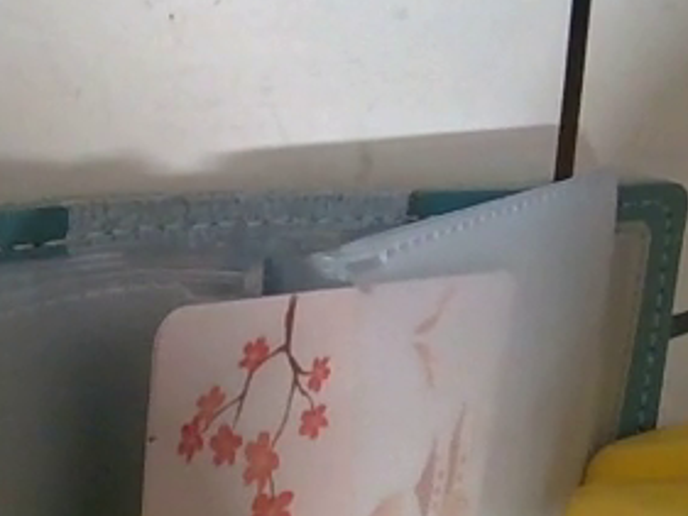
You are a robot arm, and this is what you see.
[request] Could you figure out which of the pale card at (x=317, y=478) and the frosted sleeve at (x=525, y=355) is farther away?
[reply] frosted sleeve
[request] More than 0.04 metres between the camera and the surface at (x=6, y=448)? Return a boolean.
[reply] True
